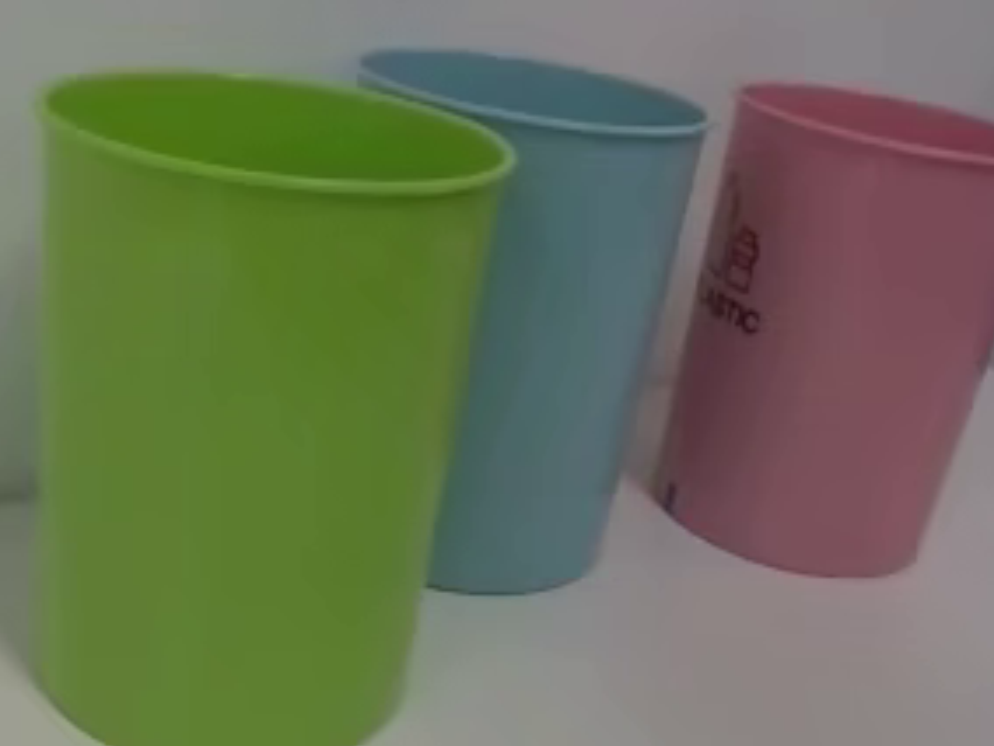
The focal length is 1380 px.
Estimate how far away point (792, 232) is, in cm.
60.9
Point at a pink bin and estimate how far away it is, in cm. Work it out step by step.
Pixel: (845, 327)
Edge pixels: (695, 303), (986, 367)
Size in pixels = √((986 - 695)² + (367 - 303)²) = 298 px
Actual size ≈ 13.7 cm
Distance = focal length · actual size / size in pixels = 1380 · 13.7 / 298 = 63.4 cm
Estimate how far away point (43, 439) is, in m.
0.453
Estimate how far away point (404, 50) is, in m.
0.638
